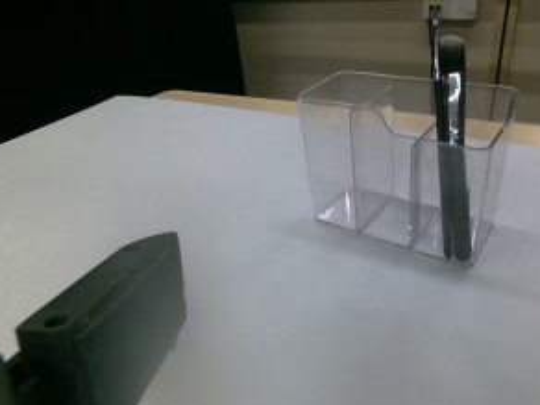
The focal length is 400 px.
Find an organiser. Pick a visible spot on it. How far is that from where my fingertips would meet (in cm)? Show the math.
Where the fingertips would meet: pixel (363, 251), depth ≈ 11.2 cm
Organiser: pixel (374, 152), depth ≈ 24.9 cm
Ahead = object depth - fingertip depth = 24.9 - 11.2 = 13.7 cm
Right of the fingertips ≈ 1.8 cm
Down from the fingertips ≈ -5.1 cm
Total distance = √(ahead² + right² + down²) = √(13.7² + 1.8² + (-5.1)²) = 14.7 cm
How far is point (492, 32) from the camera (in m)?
1.312
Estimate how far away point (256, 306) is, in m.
0.250
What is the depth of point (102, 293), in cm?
6.7
